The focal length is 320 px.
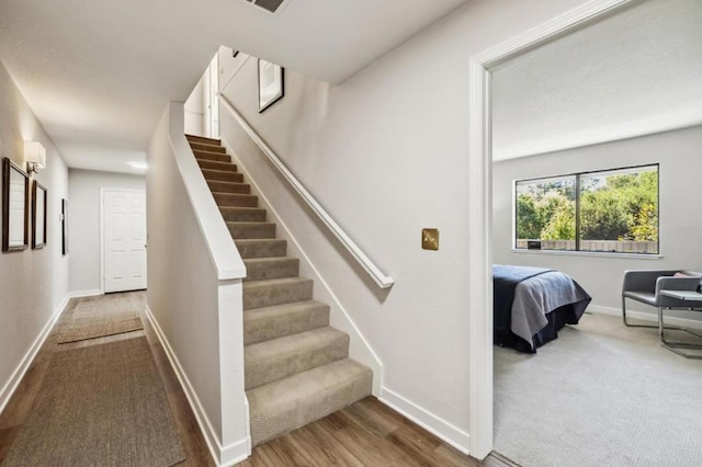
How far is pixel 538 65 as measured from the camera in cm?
240

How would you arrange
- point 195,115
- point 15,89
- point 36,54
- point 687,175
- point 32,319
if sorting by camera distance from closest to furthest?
point 36,54
point 15,89
point 32,319
point 687,175
point 195,115

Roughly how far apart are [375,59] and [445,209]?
3.83 ft

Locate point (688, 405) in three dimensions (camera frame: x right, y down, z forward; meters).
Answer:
(2.20, 1.12, 2.08)

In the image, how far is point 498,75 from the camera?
2576 mm

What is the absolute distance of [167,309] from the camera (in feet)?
9.53

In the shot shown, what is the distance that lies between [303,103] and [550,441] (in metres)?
3.09

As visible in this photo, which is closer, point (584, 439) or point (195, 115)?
point (584, 439)

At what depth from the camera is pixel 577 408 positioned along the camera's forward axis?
2059mm

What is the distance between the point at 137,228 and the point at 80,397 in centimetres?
470

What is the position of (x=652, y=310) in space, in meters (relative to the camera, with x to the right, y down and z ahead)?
(3.75, 0.96, 3.97)

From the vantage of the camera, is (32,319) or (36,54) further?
(32,319)

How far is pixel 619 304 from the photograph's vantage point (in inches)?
167

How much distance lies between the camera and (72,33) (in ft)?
5.90

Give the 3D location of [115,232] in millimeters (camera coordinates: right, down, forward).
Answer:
(-4370, -10, 5930)

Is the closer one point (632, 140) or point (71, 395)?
point (71, 395)

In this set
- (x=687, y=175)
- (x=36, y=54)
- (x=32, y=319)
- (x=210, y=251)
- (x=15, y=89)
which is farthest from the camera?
(x=687, y=175)

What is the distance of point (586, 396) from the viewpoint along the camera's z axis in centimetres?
221

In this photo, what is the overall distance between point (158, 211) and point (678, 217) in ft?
19.2

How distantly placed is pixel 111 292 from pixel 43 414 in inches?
182

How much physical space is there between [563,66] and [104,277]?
286 inches

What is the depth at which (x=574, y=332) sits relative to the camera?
3545 millimetres

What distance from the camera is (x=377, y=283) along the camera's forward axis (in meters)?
2.05
